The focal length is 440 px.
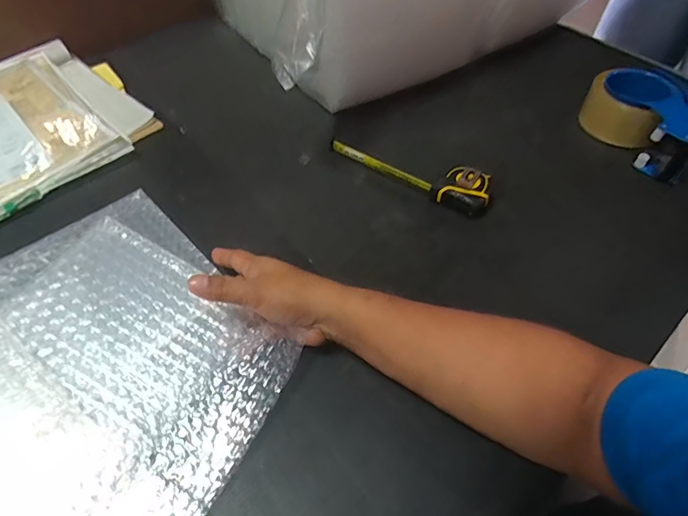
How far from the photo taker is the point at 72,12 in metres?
0.62

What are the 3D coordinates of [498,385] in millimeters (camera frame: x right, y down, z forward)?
(109, 90, 306)

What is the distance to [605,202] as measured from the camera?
521 millimetres

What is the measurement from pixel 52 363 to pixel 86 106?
1.303 feet

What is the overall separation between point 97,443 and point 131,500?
0.05 m

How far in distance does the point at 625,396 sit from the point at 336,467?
0.672 feet

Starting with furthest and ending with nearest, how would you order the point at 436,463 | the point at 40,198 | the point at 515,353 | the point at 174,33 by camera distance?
the point at 174,33, the point at 40,198, the point at 436,463, the point at 515,353

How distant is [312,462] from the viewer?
330 millimetres

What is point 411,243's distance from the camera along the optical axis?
47.0 cm

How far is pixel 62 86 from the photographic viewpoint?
1.975ft

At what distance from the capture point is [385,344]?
13.00 inches

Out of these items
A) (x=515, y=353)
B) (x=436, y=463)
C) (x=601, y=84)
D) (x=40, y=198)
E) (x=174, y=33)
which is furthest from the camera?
(x=174, y=33)

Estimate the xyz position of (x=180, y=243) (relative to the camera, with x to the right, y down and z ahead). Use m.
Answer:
(-0.161, -0.014, 0.434)

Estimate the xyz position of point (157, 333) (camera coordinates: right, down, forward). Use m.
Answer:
(-0.156, 0.063, 0.369)

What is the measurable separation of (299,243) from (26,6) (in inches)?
20.08

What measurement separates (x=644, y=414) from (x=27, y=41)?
2.687ft

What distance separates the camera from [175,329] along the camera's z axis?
1.221ft

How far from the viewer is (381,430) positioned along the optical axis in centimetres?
34.7

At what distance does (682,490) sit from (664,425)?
1.28 inches

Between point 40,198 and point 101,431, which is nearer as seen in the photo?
point 101,431

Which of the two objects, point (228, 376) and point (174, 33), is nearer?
point (228, 376)

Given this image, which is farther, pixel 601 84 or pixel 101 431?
pixel 601 84

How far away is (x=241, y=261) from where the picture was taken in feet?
1.26
